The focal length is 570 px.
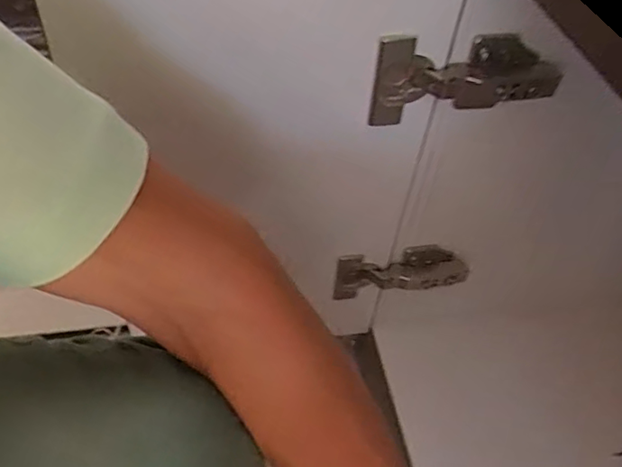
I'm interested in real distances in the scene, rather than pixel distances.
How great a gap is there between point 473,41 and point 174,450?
0.306m

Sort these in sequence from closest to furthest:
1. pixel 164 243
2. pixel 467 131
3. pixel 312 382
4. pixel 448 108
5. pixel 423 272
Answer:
pixel 164 243
pixel 312 382
pixel 448 108
pixel 467 131
pixel 423 272

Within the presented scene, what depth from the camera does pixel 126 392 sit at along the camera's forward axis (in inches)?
9.19

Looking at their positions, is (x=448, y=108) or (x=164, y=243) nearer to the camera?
(x=164, y=243)

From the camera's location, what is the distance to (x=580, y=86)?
399mm

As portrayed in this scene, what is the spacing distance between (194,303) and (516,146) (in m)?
0.347

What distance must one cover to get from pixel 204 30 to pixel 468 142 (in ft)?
0.736

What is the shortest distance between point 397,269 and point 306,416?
0.295 m

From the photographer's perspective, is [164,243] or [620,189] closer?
[164,243]

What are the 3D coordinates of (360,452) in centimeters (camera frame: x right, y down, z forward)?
(2.2, 9.9, 25.9)

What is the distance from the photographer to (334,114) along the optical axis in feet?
1.372

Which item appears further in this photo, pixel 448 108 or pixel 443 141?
pixel 443 141

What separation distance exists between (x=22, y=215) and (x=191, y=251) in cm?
6.4

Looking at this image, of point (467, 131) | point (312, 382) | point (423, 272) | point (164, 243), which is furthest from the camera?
point (423, 272)

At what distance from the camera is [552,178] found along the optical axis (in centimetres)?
52.9

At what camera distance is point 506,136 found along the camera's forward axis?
45.9cm

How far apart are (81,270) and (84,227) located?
0.97 inches

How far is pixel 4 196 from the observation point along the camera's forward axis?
17.8cm

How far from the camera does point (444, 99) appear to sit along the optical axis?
37.9 cm

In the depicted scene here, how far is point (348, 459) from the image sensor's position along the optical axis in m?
0.256

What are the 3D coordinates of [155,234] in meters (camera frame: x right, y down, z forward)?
(-0.060, 0.001, 0.222)

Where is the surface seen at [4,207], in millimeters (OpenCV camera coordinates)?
(-96, -8, 179)

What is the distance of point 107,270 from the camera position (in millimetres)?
216
